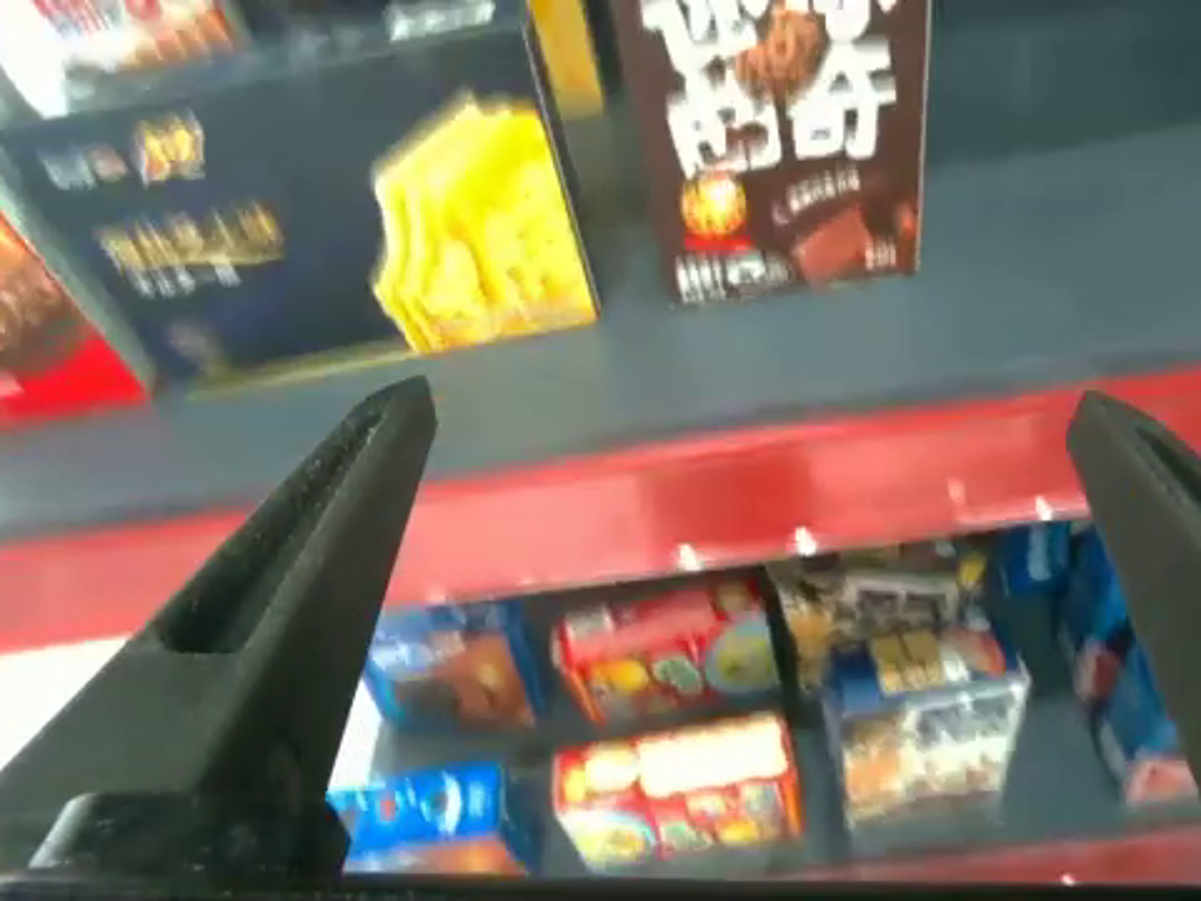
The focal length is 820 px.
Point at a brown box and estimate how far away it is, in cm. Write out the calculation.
Position in the image: (776, 83)
Edges: (644, 151), (922, 151)
Apparent size = 922 - 644 = 278 px
Real size ~ 8.7 cm
Depth = focal length * real size / apparent size = 820 * 8.7 / 278 = 25.7 cm
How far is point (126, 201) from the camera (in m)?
0.254
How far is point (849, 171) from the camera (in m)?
0.259
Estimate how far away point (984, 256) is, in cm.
28.9
